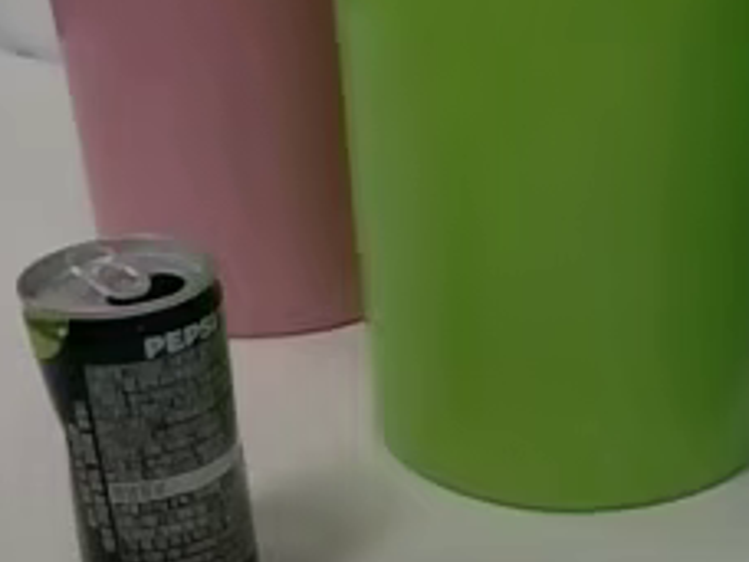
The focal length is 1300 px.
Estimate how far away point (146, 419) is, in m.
0.339
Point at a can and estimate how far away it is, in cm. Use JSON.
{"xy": [142, 432], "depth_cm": 34.1}
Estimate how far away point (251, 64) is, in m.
0.491
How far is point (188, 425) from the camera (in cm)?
34.6
